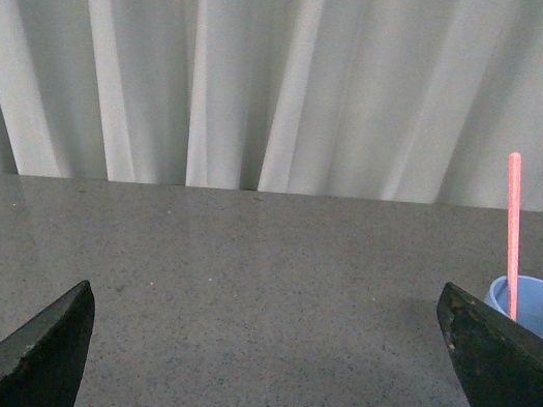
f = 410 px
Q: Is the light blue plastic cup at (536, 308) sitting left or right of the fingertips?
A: right
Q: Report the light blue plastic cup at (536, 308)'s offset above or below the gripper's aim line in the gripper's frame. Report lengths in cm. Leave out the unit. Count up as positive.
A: -19.1
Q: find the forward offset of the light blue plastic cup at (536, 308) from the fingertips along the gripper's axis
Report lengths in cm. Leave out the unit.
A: 19.7
